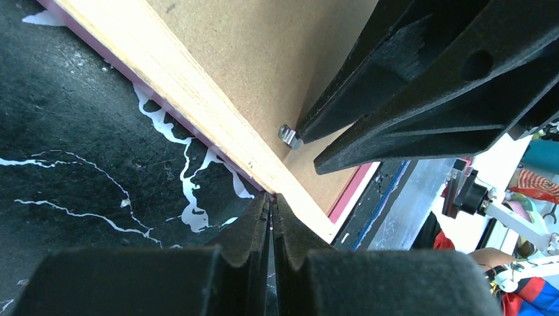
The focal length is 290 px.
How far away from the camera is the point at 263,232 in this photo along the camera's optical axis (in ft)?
0.329

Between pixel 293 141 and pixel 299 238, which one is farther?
pixel 293 141

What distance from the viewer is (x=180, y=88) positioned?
0.085 metres

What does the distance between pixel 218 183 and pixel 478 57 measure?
11.3 centimetres

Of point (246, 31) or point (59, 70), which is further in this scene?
point (246, 31)

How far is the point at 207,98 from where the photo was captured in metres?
0.094

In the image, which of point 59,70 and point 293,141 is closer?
point 59,70

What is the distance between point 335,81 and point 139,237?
0.109 meters

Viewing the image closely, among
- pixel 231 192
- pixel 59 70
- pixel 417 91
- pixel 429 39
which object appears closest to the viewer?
pixel 59 70

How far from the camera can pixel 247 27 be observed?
10.8 centimetres

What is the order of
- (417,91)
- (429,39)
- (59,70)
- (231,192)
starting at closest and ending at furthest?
(59,70) → (417,91) → (429,39) → (231,192)

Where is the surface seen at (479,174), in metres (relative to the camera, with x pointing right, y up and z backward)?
(0.693, -0.059, -1.012)

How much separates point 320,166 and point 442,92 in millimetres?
59

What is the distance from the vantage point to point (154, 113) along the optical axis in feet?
0.340

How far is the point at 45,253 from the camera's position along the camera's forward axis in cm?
9.3

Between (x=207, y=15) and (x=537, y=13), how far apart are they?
3.57 inches

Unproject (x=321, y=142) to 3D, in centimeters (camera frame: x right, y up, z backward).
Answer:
(2.6, 1.0, -18.2)

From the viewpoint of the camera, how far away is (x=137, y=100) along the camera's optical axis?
3.83 inches

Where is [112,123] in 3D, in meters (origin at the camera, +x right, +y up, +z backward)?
(-0.055, 0.011, -0.094)

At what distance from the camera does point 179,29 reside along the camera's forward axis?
8.8 centimetres

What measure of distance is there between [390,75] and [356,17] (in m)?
0.045

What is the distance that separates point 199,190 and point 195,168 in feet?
0.040

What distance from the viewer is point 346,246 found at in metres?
0.349
